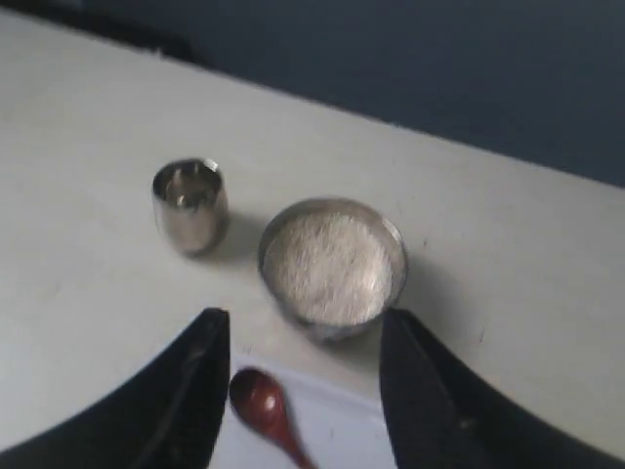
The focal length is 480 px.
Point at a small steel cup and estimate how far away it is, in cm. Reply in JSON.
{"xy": [189, 203], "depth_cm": 48.8}
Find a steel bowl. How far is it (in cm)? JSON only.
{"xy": [332, 267], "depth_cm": 46.9}
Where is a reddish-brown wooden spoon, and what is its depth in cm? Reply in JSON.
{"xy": [261, 403], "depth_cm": 41.1}
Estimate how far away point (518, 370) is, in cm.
44.8
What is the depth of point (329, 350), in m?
0.452
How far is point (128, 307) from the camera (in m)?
0.474
